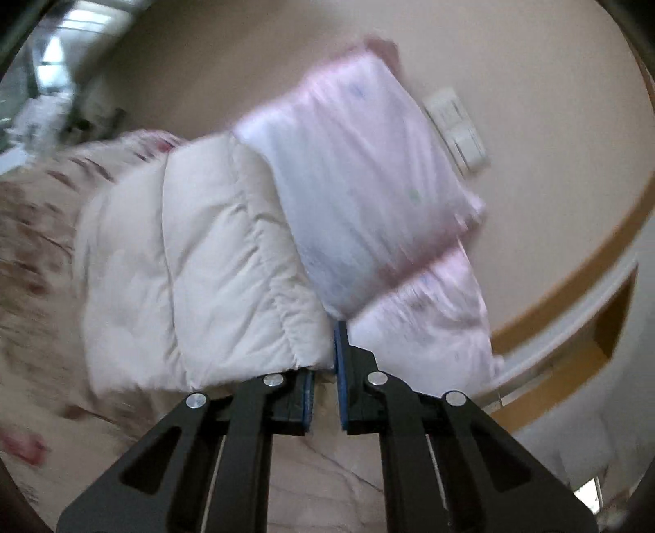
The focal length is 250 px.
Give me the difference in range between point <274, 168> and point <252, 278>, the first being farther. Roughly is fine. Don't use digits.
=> Twenty-six centimetres.
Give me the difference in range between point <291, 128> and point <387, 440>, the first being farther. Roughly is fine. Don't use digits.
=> Twenty-eight centimetres.
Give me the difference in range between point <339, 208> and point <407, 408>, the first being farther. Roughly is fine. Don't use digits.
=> Thirty-two centimetres.
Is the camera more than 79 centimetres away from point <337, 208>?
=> No.
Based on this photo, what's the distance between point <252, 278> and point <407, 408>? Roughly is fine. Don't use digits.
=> Seven centimetres.
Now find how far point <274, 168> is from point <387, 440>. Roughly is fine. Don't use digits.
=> Thirty-seven centimetres.
